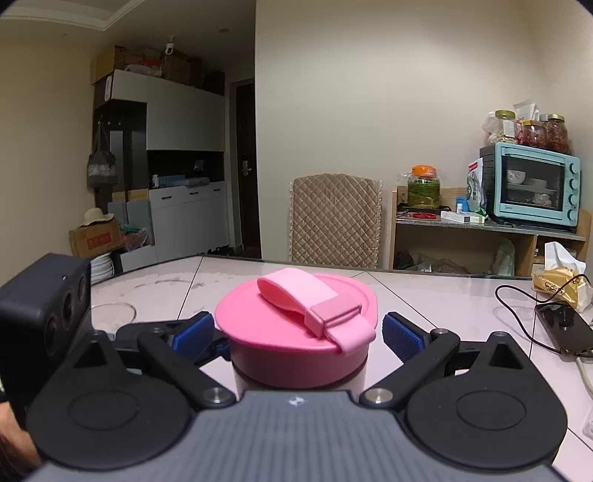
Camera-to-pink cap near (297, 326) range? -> Roughly 12.3 cm.
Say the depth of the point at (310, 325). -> Roughly 11.8 cm.
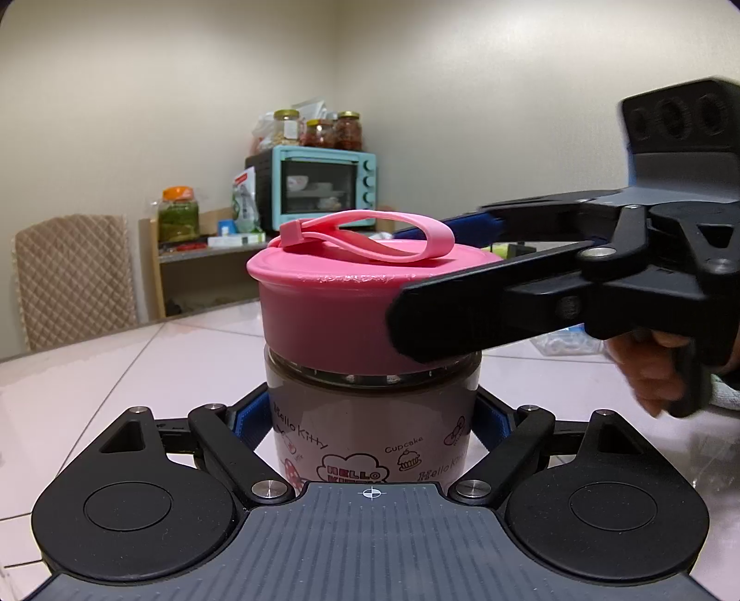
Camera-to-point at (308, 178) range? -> Roughly 117.0 cm.
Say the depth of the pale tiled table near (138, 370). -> Roughly 31.9 cm.
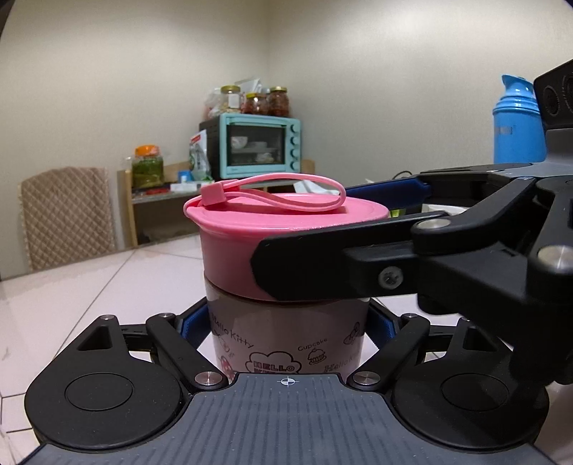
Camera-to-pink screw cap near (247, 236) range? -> Roughly 8.3 cm.
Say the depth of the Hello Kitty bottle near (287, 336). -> Roughly 9.2 cm.
